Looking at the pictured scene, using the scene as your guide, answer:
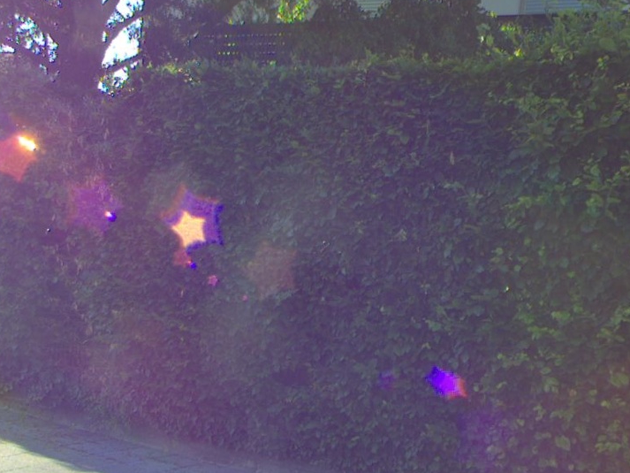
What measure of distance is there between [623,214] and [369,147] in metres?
1.65

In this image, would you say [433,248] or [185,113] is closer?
[433,248]

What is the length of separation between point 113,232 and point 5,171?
4.00ft

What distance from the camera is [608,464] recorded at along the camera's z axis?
5.13 metres

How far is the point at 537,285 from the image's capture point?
5.33 metres

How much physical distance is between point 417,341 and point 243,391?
4.69 ft

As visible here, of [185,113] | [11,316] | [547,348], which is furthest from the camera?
[11,316]

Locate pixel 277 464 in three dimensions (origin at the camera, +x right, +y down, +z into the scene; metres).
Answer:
(-0.28, 1.59, 6.22)

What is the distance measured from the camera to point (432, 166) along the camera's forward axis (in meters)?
5.60

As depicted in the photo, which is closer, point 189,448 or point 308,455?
point 308,455

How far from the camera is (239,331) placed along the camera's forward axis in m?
6.27

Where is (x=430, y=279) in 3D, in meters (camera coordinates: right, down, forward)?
(0.74, 0.27, 5.63)

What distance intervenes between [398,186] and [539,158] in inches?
36.8

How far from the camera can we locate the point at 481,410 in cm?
546

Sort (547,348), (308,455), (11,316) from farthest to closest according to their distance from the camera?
(11,316) → (308,455) → (547,348)

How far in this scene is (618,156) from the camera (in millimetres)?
5112

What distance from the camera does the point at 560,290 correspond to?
527 cm

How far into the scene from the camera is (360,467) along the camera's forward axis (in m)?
5.87

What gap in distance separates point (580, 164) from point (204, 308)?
279 centimetres

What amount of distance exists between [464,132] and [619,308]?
1.40m

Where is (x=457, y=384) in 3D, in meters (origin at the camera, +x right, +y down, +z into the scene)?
(0.91, 0.91, 5.54)

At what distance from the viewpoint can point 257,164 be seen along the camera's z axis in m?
6.20
